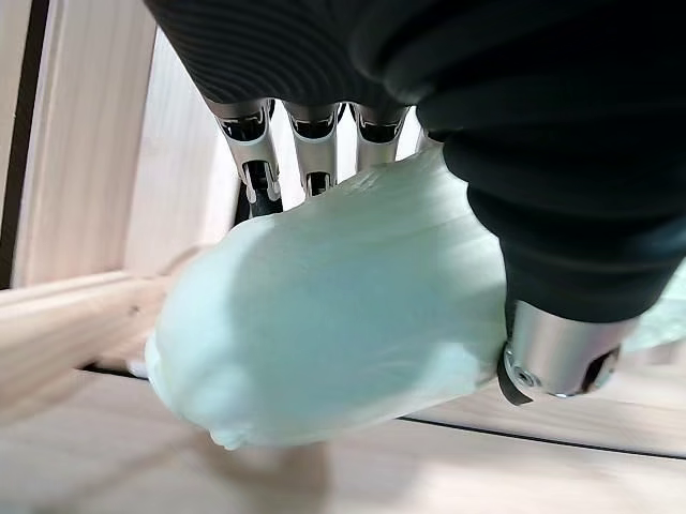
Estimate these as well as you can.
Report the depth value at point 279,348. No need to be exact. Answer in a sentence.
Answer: Point 279,348 is at a depth of 4 in.
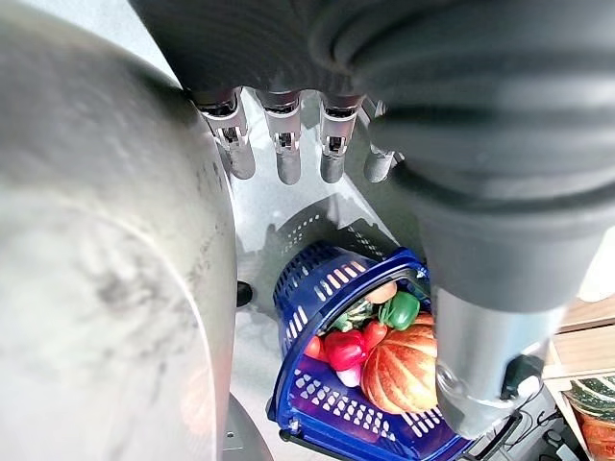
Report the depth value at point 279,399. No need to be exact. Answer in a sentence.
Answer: Point 279,399 is at a depth of 17 in.
